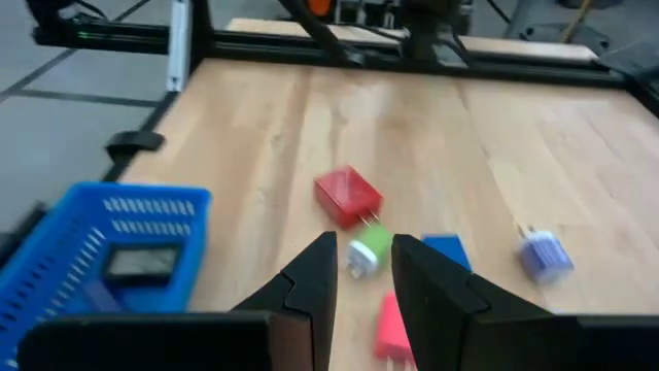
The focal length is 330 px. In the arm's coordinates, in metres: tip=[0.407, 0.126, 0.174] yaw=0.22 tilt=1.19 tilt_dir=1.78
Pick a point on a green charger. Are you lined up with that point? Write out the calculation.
Green charger: at (368, 250)
Where the gripper would land, going straight down: below the image
Error right in the image ≈ 0.022 m
Error up in the image ≈ 0.099 m
Image right, in the arm's axes = (cos(yaw), sin(yaw)) = (cos(0.22), sin(0.22)) = (0.976, 0.218)
Image up, in the arm's axes = (-sin(yaw), cos(yaw)) = (-0.218, 0.976)
Move = error right × image right + error up × image up = 0.022 × (0.976, 0.218) + 0.099 × (-0.218, 0.976) = (0.000, 0.101) m
Goal = tip + move = (0.407, 0.126) + (0.000, 0.101) = (0.407, 0.227) m
Distance to move = √(0.000² + 0.101²) = 0.101 m
Lined up (within 0.02 m)? 0.101 ≥ 0.02, so no
